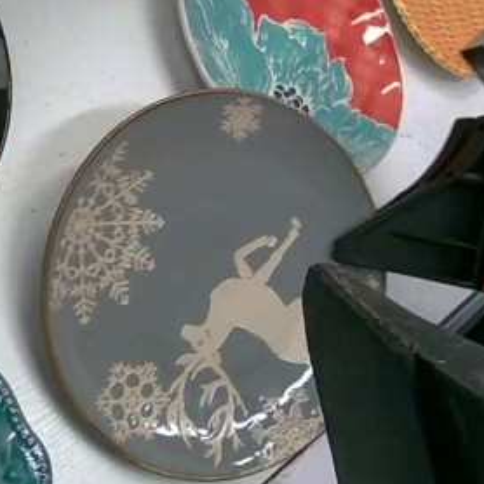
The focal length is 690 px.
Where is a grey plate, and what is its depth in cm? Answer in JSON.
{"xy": [194, 223], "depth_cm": 39.0}
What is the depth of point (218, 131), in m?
0.395
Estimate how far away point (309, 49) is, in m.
0.511
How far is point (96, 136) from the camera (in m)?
0.399
